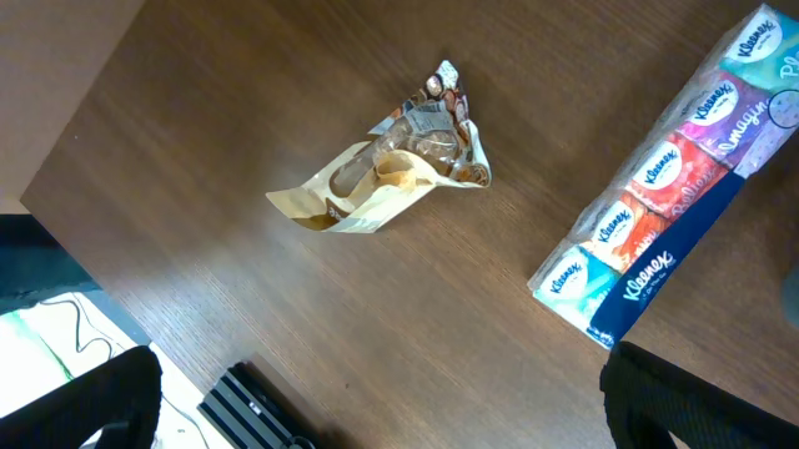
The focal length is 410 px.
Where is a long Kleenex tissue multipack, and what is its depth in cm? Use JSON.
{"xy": [728, 122], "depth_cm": 28.8}
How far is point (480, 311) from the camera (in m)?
0.387
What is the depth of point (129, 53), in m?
0.469
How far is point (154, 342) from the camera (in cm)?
46.6
